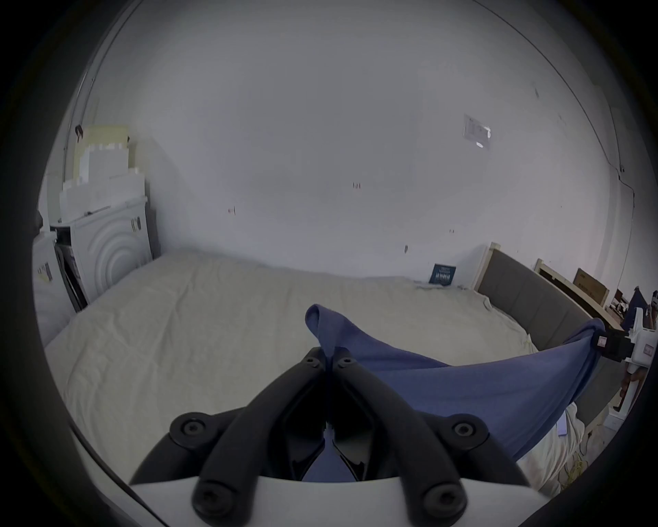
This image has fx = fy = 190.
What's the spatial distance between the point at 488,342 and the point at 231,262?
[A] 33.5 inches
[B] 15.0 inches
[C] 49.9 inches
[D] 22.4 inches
C
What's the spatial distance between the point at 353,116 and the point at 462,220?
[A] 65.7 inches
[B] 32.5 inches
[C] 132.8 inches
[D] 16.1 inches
B
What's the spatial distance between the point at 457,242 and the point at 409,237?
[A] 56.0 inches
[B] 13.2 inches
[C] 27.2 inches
B
